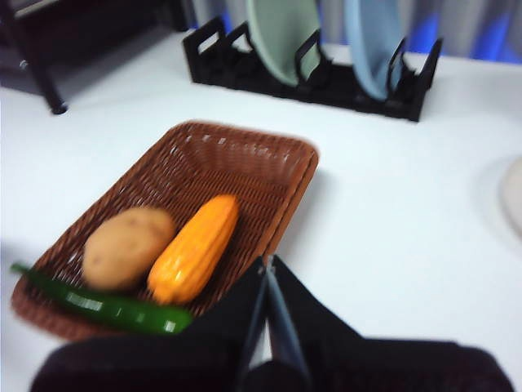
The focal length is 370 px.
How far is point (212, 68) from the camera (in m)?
0.669
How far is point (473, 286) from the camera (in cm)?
34.9
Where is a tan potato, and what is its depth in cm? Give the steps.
Position in the image: (127, 242)
Endpoints: (92, 286), (154, 208)
Size in pixels = √((154 − 92)² + (286 − 208)²) = 100 px
Actual size ≈ 8.7 cm
Depth = focal length × actual size ÷ size in pixels = 370 × 8.7 ÷ 100 = 32.2 cm
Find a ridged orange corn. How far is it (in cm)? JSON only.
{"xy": [182, 269], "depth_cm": 31.2}
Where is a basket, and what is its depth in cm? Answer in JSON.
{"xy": [201, 161], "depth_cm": 48.2}
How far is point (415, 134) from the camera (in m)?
0.525
